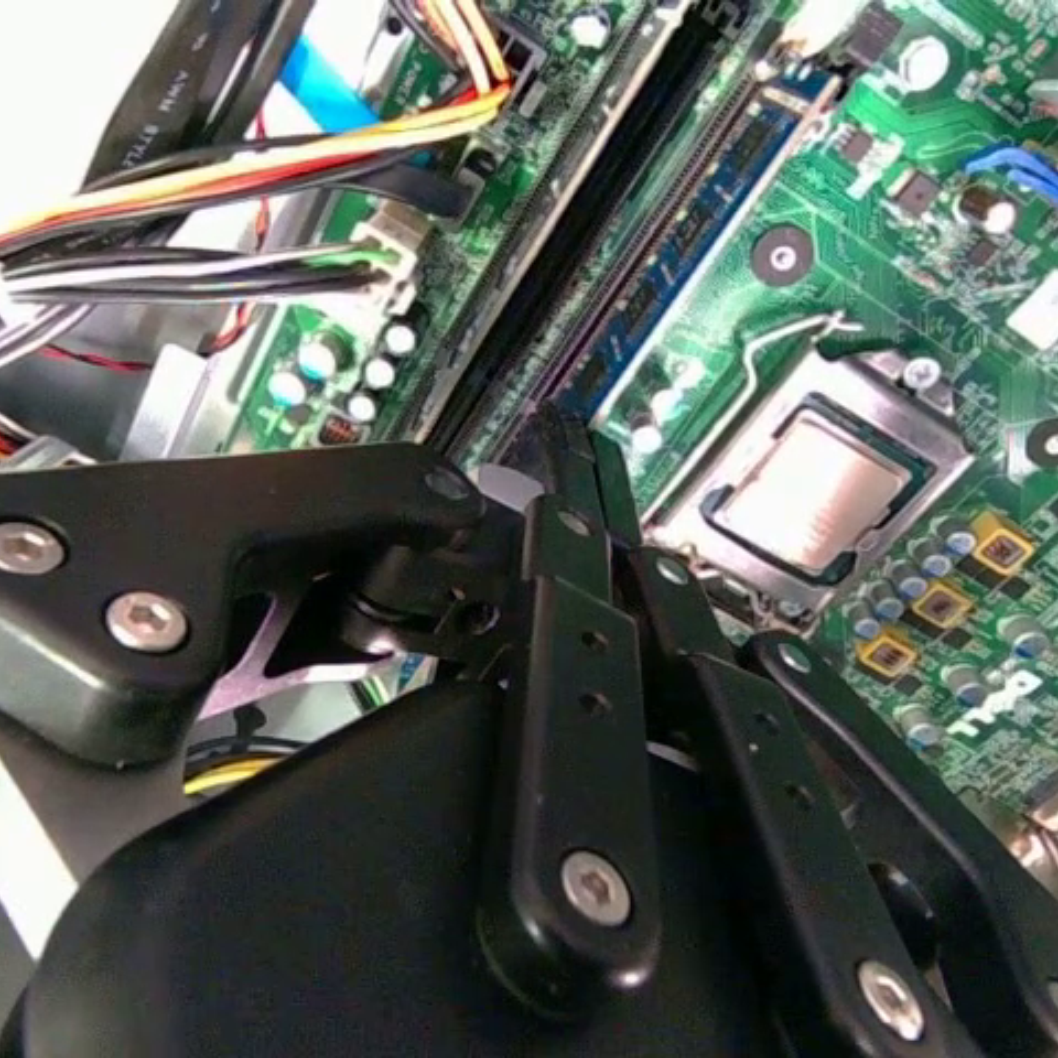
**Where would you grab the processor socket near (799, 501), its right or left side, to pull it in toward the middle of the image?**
Left.

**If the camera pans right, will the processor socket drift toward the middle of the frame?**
Yes.

